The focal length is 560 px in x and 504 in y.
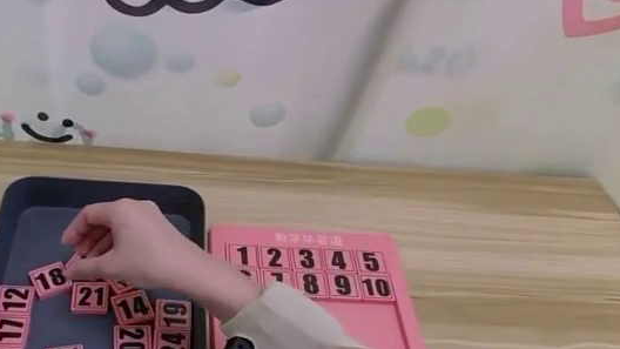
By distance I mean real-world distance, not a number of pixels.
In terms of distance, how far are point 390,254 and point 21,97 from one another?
0.407 m

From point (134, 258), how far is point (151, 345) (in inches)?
4.66

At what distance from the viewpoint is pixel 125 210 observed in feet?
1.227

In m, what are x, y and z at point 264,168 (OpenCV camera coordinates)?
(-0.051, -0.008, 0.637)

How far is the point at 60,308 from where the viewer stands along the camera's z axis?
1.426 ft

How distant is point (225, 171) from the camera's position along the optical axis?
2.016 feet

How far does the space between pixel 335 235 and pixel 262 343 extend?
248 millimetres

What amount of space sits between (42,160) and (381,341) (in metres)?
0.394

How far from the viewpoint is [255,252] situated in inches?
20.92

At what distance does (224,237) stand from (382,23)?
25.3 cm

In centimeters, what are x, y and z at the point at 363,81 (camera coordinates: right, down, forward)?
(5.0, -9.9, 59.1)

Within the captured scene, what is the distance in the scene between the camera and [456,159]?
2.314 ft

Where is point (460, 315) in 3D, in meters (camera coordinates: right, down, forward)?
(0.139, 0.147, 0.557)

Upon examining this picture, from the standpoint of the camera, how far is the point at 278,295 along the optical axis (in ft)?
1.129

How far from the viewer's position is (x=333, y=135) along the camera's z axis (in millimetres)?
643

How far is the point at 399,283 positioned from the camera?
550 mm

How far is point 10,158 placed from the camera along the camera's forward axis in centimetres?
55.4
